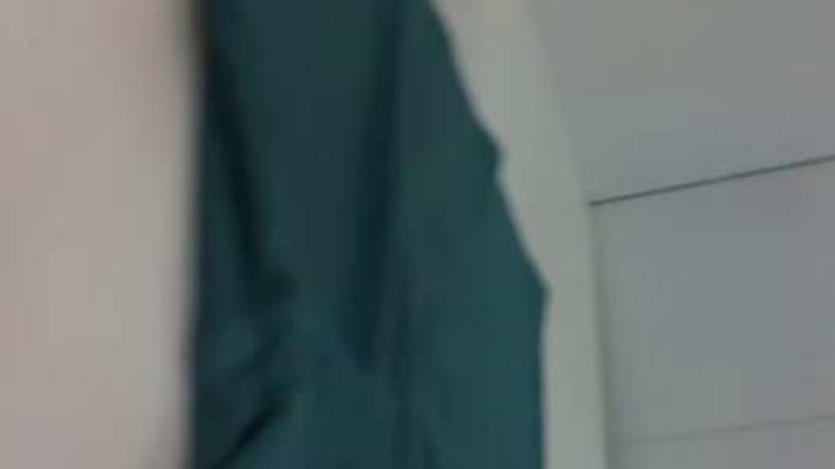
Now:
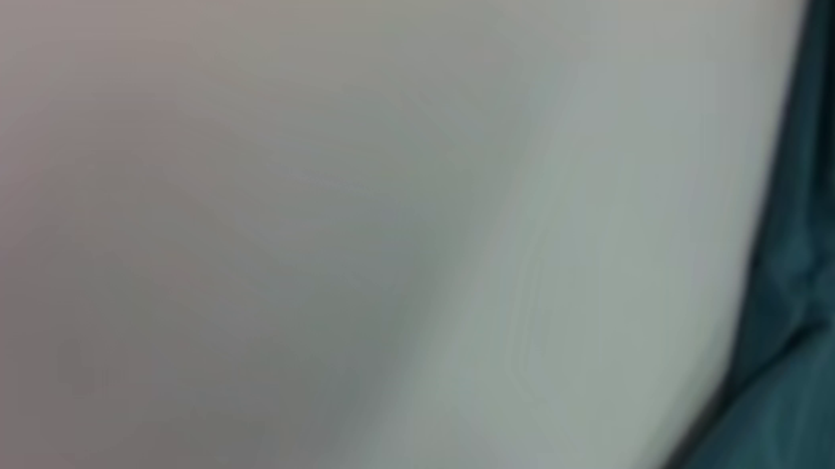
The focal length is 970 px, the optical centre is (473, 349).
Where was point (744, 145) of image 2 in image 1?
[137, 249]
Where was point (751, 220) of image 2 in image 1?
[174, 320]
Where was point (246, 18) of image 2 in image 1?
out of view
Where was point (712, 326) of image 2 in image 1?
[140, 446]
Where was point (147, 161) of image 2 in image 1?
out of view
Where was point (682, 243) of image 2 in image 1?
[56, 377]
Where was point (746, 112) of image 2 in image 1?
[128, 215]
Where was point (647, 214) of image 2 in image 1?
out of view
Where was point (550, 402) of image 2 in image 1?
out of view
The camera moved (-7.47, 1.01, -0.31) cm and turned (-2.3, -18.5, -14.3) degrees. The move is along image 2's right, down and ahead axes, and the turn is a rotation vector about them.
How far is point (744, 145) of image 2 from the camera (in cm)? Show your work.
In image 1: (137, 249)
Lens distortion: small
With the camera's turn undone = (137, 249) rotated by (2.3, 18.5, 14.3) degrees = (496, 177)
Shift in x = 496 - 744 = -248 px
Pixels from centre = 496 - 473 = 23 px
Depth = (focal length × move right - pixels from centre × move ahead) / shift = (970 × (-7.47) - 23 × (-0.31)) / (-248) = (-7245.9 - (-7.13)) / (-248) = -7238.77 / (-248) = 29.2 cm
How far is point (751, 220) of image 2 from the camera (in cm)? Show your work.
In image 1: (174, 320)
Lens distortion: small
With the camera's turn undone = (174, 320) rotated by (2.3, 18.5, 14.3) degrees = (513, 251)
Shift in x = 513 - 751 = -238 px
Pixels from centre = 513 - 473 = 40 px
Depth = (focal length × move right - pixels from centre × move ahead) / shift = (970 × (-7.47) - 40 × (-0.31)) / (-238) = (-7245.9 - (-12.4)) / (-238) = -7233.5 / (-238) = 30.4 cm
